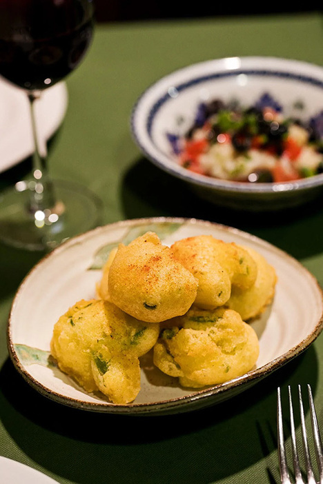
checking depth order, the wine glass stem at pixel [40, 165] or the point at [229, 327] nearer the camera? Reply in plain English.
The wine glass stem at pixel [40, 165] and the point at [229, 327] differ in depth, and the closer of them is the point at [229, 327].

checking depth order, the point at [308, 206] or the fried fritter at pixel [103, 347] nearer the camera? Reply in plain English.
The point at [308, 206] and the fried fritter at pixel [103, 347] differ in depth, and the closer of them is the fried fritter at pixel [103, 347].

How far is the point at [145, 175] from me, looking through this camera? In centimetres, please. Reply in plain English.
Relative to the camera, the point at [145, 175] sits at a depth of 68.0 cm.

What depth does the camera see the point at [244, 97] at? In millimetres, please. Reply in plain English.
The camera sees the point at [244, 97] at a depth of 732 mm.

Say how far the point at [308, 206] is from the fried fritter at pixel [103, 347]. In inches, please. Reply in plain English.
A straight line from the point at [308, 206] to the fried fritter at pixel [103, 347] would be 9.3 in long.

